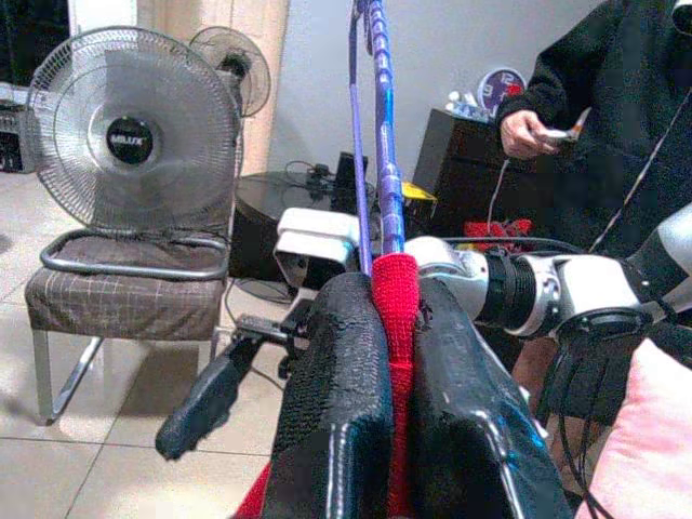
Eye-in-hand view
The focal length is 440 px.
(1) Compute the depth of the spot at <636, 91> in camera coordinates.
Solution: 786 mm.
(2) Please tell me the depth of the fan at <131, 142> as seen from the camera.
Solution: 935 mm.
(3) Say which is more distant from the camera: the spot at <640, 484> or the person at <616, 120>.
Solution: The person at <616, 120>.
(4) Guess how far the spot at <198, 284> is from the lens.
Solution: 1064 mm.
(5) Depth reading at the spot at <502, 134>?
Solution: 902 mm.
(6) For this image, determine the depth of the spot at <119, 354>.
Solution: 1356 mm.
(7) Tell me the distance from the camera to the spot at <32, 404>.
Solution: 1122 mm.
